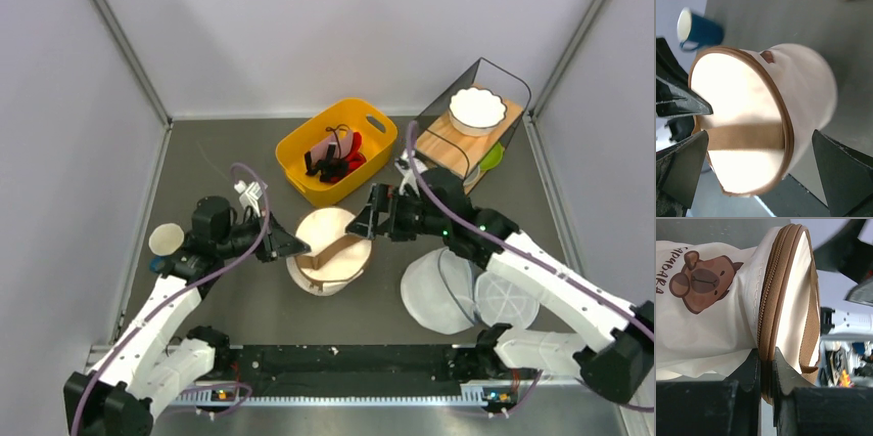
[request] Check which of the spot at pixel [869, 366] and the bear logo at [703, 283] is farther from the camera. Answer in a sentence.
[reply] That's the spot at pixel [869, 366].
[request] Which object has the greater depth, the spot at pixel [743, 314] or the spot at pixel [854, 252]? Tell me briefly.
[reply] Farther: the spot at pixel [854, 252]
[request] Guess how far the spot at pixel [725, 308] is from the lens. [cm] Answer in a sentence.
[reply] The camera is 13.0 cm from the spot at pixel [725, 308].
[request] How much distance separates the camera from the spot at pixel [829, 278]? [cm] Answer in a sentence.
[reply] It's 77.9 cm away.
